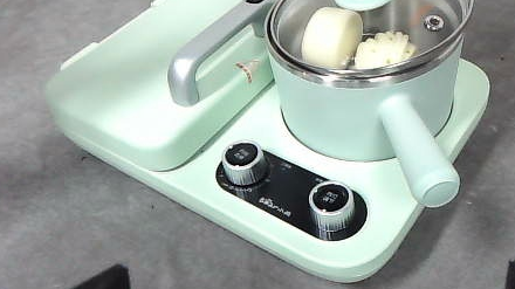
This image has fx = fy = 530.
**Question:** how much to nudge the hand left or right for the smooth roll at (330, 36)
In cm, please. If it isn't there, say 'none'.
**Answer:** For the smooth roll at (330, 36): 1.1 cm to the right.

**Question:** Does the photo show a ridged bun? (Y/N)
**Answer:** Y

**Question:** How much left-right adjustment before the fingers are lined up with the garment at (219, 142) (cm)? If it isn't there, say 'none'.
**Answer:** none

